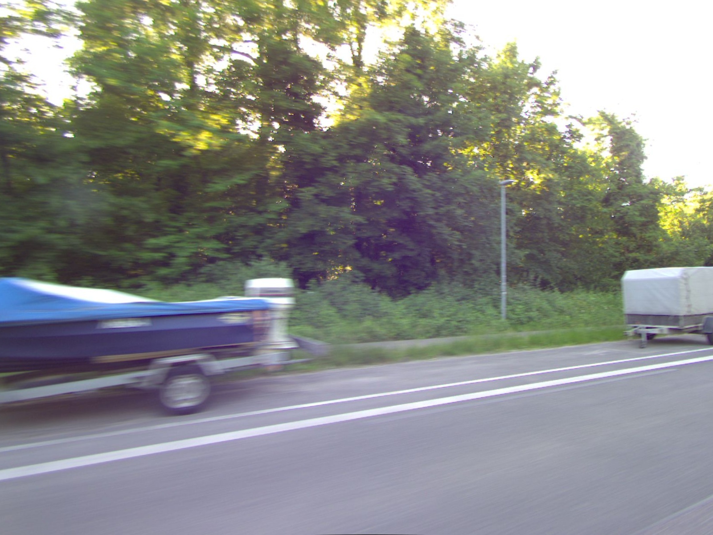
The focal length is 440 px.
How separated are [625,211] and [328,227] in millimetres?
16677

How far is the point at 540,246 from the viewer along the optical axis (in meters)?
27.0

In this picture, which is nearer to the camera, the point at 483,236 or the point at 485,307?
the point at 485,307

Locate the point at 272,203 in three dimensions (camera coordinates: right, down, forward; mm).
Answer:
(-3113, -2308, 16481)

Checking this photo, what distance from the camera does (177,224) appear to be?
55.7 ft

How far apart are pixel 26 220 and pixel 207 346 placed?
10.1 meters

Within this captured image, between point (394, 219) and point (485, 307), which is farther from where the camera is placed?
point (394, 219)

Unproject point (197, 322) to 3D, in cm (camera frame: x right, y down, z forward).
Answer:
(-196, 65, 547)

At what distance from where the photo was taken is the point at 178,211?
20.1 metres

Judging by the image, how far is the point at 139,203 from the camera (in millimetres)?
14162

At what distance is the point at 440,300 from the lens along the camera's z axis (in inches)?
602

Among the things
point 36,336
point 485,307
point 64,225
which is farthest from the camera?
point 485,307

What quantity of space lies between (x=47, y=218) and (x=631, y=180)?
27037 millimetres

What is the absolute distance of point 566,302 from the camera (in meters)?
18.4

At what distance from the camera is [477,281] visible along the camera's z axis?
18.7 meters

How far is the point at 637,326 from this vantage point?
36.0ft

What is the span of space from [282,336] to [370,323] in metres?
6.61

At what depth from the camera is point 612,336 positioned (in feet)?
40.7

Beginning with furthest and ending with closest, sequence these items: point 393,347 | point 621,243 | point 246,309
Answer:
point 621,243 > point 393,347 > point 246,309

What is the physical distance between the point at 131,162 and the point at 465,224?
13.3 metres

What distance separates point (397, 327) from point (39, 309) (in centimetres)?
985

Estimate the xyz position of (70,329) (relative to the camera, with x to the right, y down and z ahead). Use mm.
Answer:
(-3108, 650, 4882)
